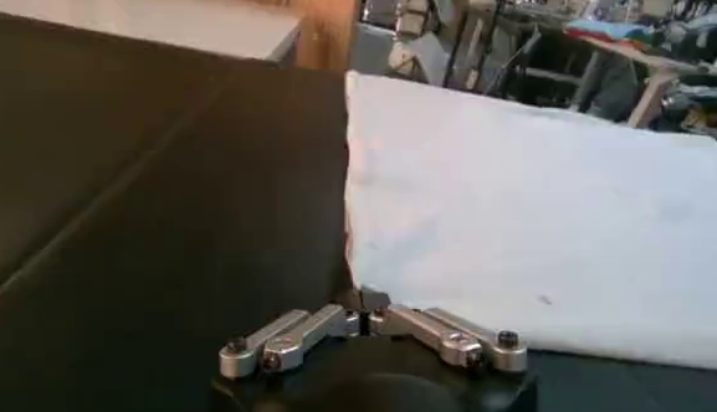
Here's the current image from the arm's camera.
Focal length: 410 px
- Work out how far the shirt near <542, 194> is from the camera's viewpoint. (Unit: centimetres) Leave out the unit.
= 39.4
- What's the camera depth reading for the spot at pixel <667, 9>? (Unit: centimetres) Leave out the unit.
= 252.6
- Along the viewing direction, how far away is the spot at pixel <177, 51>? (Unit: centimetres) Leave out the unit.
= 57.9
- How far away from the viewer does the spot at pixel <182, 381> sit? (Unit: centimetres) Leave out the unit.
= 17.1
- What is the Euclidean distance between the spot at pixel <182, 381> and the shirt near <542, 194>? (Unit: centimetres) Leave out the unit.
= 34.5
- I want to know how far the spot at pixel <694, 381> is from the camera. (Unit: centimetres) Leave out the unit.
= 22.5
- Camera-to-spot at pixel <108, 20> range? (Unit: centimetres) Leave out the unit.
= 67.5
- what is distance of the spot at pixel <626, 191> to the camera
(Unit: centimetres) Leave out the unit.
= 43.7
